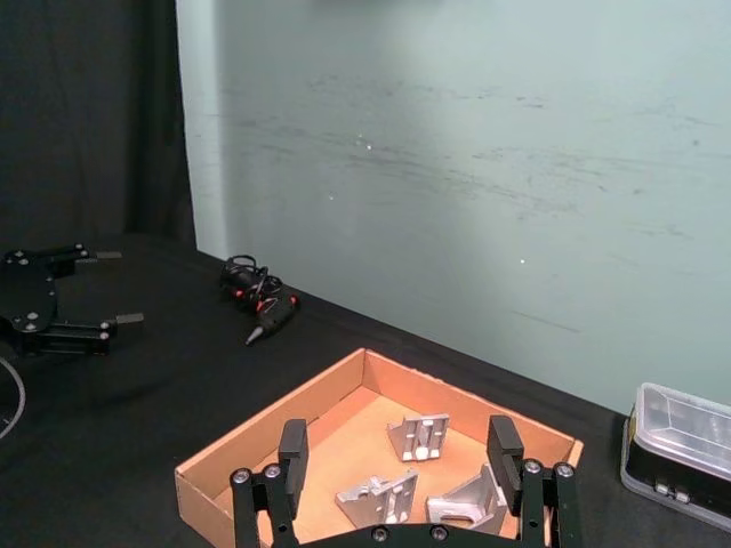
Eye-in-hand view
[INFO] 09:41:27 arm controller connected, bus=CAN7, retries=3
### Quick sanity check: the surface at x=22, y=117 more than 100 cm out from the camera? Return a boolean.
False

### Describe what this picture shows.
A black gripper is held over an open orange-brown box with three silver metal brackets in it, on a black-covered table with a glue-gun-like tool, a clear-lidded case and another gripper nearby.

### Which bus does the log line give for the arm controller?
The log line gives the bus as CAN7.

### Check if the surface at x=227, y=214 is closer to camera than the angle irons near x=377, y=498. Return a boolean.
False

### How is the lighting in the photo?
The pale wall is well lit, while the black cloth and the left side are quite dark.

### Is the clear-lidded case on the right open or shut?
It looks shut.

